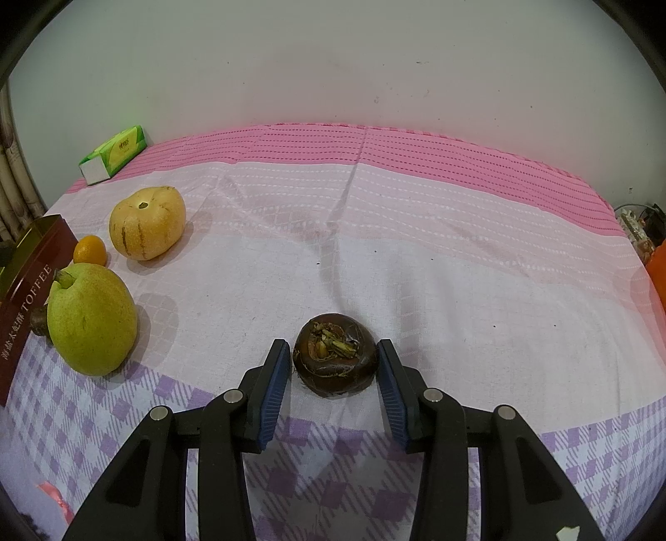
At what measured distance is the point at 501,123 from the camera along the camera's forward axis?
27.9 cm

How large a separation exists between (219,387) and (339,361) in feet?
0.207

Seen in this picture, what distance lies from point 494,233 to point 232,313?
21.4cm

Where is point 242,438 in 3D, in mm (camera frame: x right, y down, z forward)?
(-26, 46, 63)

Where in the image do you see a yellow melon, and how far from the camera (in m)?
[147,223], 0.141 m

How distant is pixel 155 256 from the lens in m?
0.162

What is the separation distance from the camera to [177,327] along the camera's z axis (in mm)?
134

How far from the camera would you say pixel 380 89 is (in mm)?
293

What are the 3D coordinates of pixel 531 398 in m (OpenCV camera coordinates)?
(0.114, 0.065, 0.102)

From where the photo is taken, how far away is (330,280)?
0.153m

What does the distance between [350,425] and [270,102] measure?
1.423 feet

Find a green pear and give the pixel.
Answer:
[92,321]

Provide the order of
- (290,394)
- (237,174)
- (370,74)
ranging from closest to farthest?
(290,394) < (237,174) < (370,74)

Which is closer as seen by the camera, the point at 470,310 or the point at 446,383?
the point at 446,383

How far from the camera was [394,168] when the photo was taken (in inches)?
9.94

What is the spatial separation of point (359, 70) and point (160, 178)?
12.54 inches

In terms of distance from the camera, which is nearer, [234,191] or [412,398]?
[412,398]

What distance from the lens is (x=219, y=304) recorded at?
14.5 centimetres

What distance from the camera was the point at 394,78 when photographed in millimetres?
276
